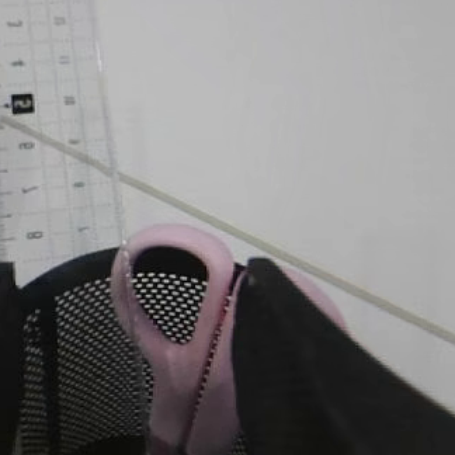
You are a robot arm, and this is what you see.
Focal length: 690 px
The pink scissors near x=173, y=388 — how far ahead of the fingertips along the approach axis? Tell me briefly.
Approx. 0.7 inches.
In this picture, the pink scissors near x=173, y=388 are left of the gripper or right? Tell me briefly.
My answer: right.
Is it an upward or downward move in the gripper's image to point at the pink scissors near x=173, y=388? Answer in a sentence.
Camera frame says down.
